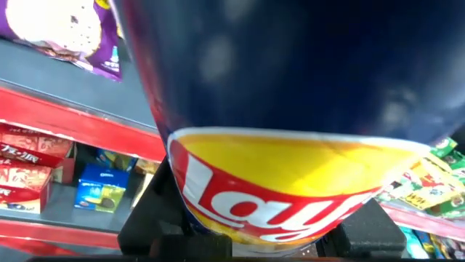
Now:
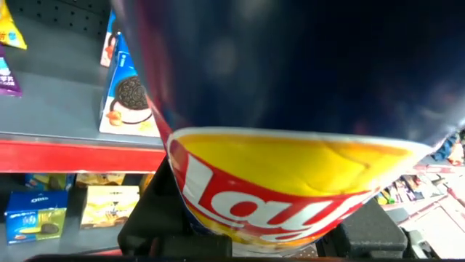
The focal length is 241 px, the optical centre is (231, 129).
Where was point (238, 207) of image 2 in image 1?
on the gripper
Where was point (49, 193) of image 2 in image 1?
[114, 171]
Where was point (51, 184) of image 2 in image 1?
[116, 163]
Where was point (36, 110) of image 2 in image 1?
[130, 96]
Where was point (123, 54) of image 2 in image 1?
hidden
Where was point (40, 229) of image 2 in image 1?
[100, 201]
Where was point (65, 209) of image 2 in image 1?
[124, 189]
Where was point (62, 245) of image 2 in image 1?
[113, 220]
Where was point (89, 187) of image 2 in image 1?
[147, 174]
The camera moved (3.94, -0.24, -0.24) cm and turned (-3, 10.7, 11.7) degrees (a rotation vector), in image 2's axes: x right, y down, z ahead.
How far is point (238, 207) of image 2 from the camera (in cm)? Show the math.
Same point in image 1: it moves with the camera, so can't triangulate
Estimated depth ≈ 6.0 cm
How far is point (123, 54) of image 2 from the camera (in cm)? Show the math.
Same point in image 1: hidden, so can't triangulate
Estimated depth ≈ 26.8 cm
